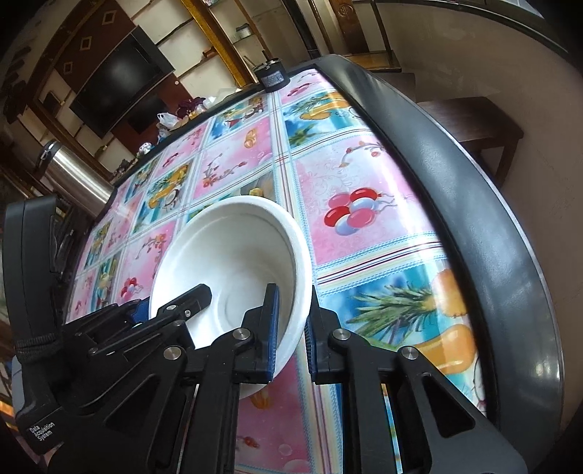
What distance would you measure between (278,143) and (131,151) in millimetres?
2831

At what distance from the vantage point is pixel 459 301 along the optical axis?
0.338 feet

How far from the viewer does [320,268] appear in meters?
0.153

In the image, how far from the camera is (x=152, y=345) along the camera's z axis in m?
0.088

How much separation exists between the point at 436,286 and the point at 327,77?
1.224ft

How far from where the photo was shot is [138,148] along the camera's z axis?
2108 millimetres

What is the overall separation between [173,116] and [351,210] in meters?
2.425

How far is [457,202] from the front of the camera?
12.8cm

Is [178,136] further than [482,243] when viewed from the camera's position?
Yes

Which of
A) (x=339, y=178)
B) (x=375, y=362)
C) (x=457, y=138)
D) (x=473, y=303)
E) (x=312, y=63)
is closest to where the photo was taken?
(x=375, y=362)

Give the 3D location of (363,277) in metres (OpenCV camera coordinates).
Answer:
(0.048, 0.025, 0.137)

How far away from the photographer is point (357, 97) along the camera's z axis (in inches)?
9.59

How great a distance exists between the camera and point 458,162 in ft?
0.470

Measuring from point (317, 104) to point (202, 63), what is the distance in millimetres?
2153

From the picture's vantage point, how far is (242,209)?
14.9cm

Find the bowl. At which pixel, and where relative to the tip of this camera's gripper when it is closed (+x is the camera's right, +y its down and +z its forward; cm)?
[237,248], offset (-4.0, -2.9, 3.9)

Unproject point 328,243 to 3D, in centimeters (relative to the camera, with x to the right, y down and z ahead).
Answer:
(2.9, 0.3, 16.0)

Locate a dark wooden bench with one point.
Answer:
(480, 120)

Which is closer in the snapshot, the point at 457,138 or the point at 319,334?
the point at 319,334
